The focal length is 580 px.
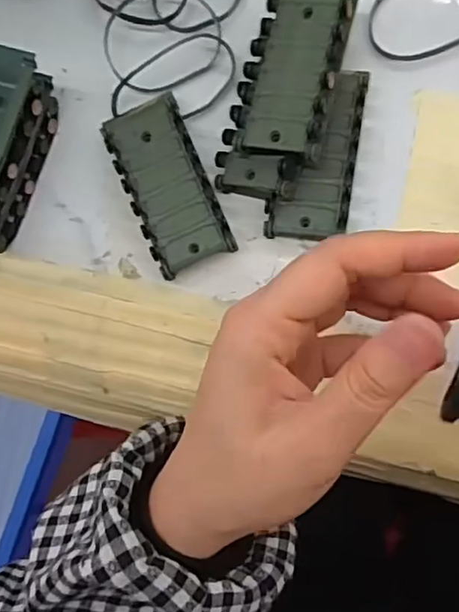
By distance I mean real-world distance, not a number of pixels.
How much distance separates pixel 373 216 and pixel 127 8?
182mm

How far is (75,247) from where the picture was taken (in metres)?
0.334

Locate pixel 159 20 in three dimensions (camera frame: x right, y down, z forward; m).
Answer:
(-0.039, -0.161, 0.351)

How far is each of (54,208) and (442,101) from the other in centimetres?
21.9

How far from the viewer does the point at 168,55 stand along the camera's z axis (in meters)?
0.340

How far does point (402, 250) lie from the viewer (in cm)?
19.1

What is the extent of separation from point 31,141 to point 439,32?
228 millimetres

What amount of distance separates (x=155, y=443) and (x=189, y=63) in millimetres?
217

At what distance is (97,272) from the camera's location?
0.327m

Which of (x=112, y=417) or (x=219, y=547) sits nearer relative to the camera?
(x=219, y=547)

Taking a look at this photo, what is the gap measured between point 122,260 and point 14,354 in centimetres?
7.7

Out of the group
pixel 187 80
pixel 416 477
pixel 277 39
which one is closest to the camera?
pixel 416 477

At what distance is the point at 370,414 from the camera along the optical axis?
17.7cm

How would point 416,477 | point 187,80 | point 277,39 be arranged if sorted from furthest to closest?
1. point 187,80
2. point 277,39
3. point 416,477

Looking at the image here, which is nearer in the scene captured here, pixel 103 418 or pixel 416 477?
pixel 416 477

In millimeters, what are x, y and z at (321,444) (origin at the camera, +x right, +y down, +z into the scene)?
(29, 44, 180)

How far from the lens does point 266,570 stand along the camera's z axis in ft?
0.742

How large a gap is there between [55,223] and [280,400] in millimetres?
199

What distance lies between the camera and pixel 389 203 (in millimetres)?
307

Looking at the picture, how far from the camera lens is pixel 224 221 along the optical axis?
31.8cm

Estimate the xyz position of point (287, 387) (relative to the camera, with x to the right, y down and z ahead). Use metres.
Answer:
(0.020, 0.028, 0.197)

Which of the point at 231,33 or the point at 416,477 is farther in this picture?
the point at 231,33

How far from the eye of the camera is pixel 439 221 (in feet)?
0.982
